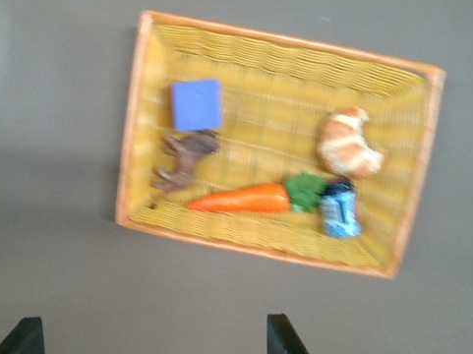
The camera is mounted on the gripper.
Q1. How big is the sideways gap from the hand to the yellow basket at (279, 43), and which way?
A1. 13.6 centimetres right

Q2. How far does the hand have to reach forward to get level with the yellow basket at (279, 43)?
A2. 33.4 centimetres

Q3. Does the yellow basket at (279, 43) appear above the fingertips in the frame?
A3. yes

